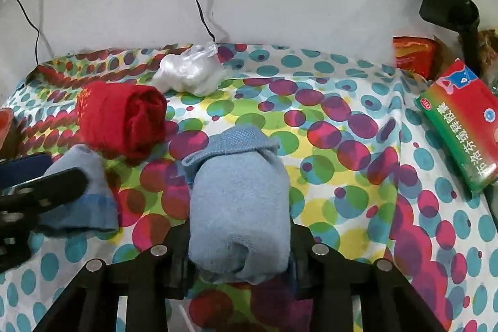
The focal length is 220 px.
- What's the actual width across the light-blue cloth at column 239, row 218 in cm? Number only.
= 4.2
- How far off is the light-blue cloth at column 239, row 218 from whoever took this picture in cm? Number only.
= 7.6
